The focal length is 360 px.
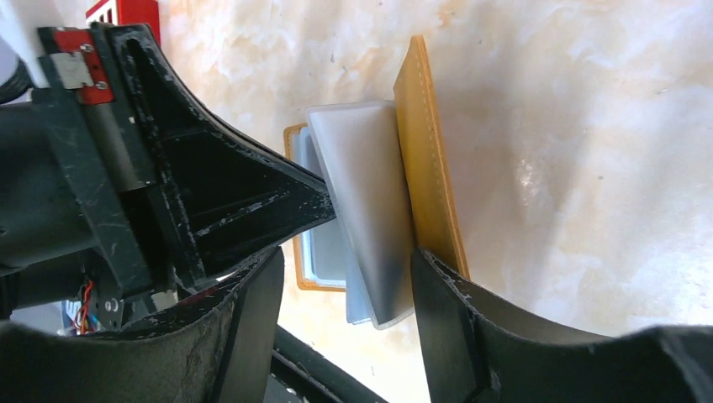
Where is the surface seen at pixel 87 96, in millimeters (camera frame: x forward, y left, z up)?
(105, 79, 32)

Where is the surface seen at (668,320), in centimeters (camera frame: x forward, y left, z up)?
(13.7, -11.9, -4.4)

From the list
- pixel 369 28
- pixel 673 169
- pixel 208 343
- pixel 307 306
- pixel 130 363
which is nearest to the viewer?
pixel 130 363

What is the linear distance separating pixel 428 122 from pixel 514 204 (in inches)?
2.53

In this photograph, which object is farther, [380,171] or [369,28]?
[369,28]

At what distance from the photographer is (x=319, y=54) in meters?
0.224

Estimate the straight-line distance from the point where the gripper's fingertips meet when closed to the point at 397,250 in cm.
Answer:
2.3

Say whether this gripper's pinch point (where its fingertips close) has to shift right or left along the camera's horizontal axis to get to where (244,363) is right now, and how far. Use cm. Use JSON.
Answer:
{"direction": "left", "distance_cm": 2.5}

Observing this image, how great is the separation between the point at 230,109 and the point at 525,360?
0.868ft

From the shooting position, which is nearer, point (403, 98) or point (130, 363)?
point (130, 363)

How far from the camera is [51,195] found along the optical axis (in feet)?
0.378

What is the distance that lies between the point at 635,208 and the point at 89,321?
0.481 meters

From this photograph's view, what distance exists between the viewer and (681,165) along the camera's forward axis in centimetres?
13.4

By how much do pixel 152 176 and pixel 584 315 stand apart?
177 mm

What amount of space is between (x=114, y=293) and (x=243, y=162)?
295 mm

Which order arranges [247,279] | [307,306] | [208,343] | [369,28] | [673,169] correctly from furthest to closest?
[307,306]
[369,28]
[673,169]
[247,279]
[208,343]

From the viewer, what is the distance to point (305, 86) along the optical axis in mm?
230

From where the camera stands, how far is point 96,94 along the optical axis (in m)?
0.106

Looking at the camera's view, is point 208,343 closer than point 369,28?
Yes

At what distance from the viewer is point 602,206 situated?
14.7 centimetres

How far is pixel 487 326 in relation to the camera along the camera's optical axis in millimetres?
72

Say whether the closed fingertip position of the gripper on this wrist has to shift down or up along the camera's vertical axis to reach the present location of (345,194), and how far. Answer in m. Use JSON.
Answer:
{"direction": "up", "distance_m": 0.024}

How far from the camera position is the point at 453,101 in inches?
7.06

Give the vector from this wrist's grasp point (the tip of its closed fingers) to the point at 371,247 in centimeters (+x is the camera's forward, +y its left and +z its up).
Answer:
(0.2, -1.0, 0.3)

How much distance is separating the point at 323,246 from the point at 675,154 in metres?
0.161

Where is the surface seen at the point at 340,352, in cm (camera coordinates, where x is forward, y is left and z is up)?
(22.1, 1.0, -9.0)

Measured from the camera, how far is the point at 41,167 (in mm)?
113
